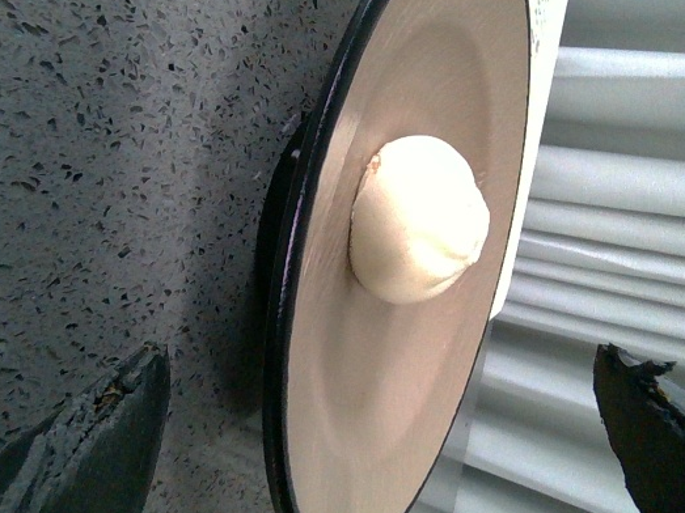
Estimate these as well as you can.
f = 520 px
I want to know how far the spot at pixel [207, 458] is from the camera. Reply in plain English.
Approximately 6.7 inches.
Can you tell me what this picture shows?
A pale, rounded lump sits on a beige, dark-rimmed plate on a speckled grey surface, with pale folded material behind it and dark gripper fingers at the edges.
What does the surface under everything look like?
Grey and speckled, like stone
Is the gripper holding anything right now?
No, its fingers are open and aren't holding anything.
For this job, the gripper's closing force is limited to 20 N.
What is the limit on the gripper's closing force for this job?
20 N
